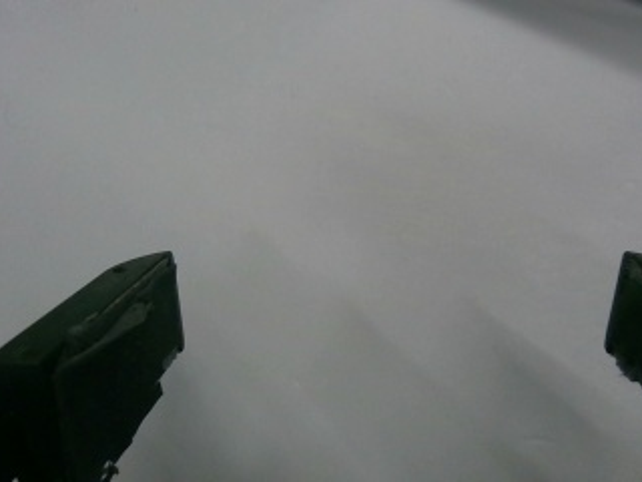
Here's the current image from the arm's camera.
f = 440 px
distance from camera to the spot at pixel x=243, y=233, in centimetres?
15.2 centimetres, roughly.
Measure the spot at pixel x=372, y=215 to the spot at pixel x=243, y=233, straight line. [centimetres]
It's about 4.4 centimetres.
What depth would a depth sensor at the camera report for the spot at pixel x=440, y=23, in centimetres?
Its depth is about 19.0 centimetres.
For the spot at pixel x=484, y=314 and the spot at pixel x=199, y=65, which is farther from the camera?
The spot at pixel x=199, y=65 is deeper.
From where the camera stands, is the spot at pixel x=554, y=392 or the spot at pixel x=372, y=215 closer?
The spot at pixel x=554, y=392, by the look of it.
